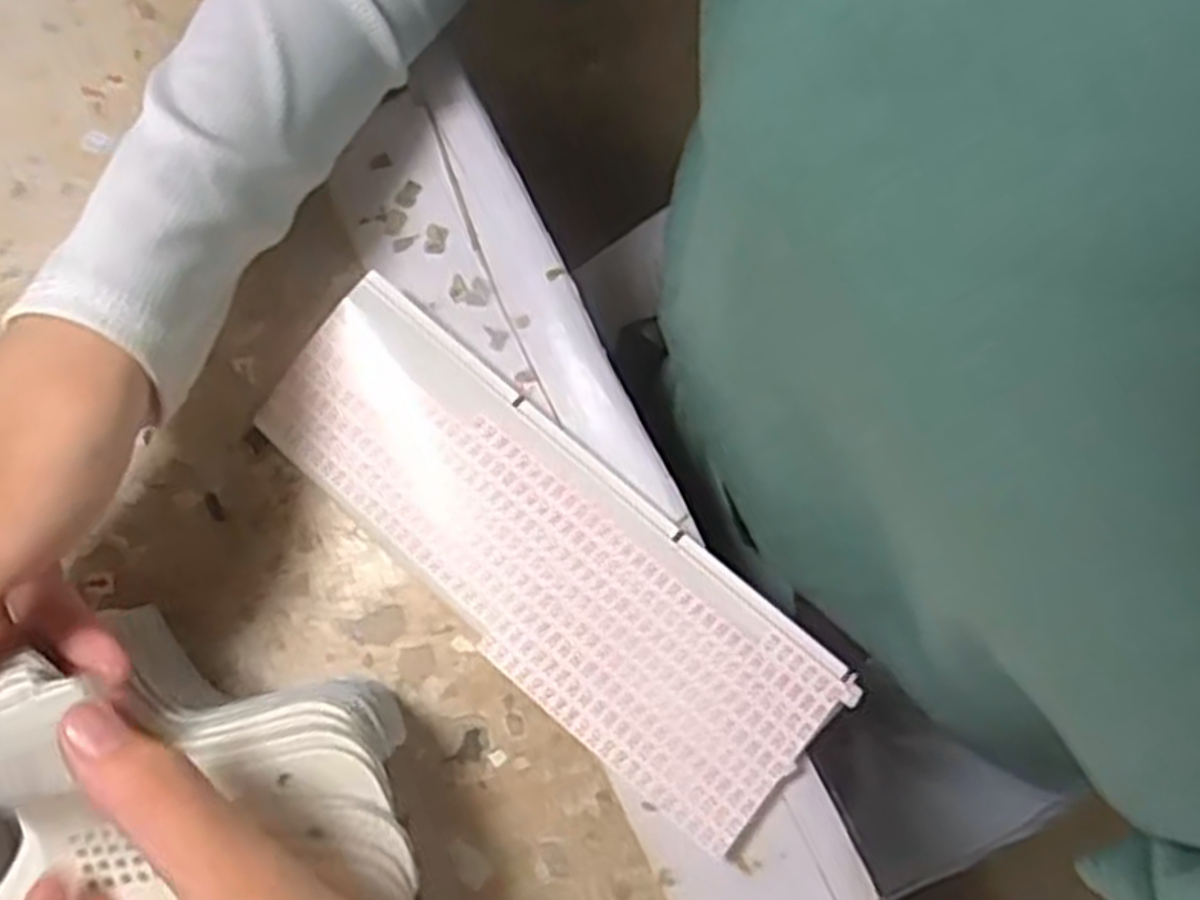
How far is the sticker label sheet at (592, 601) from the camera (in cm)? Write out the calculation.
Opposite edges: (298, 353), (794, 772)
True size ≈ 21.0 cm
Apparent size = √((794 - 298)² + (772 - 353)²) = 649 px
Focal length ≈ 1060 px
Distance from the camera = focal length × true size / apparent size = 1060 × 21.0 / 649 = 34.3 cm
